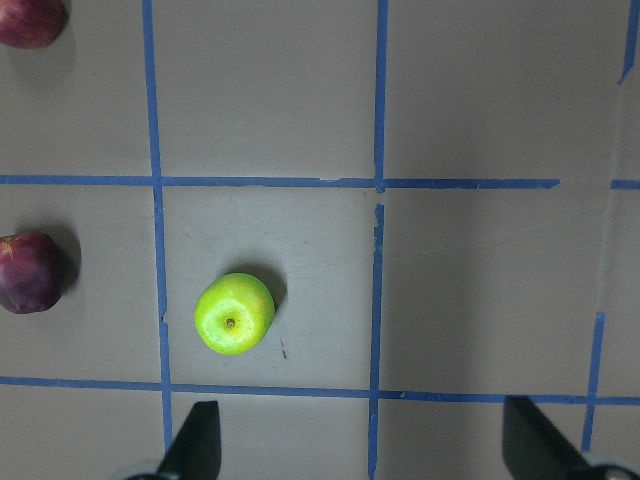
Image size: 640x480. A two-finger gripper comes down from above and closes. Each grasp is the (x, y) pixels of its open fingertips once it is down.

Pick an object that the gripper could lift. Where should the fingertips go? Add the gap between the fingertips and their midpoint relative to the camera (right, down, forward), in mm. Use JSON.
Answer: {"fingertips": [[201, 283], [271, 336]], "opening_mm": 90, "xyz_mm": [-89, 71, 481]}

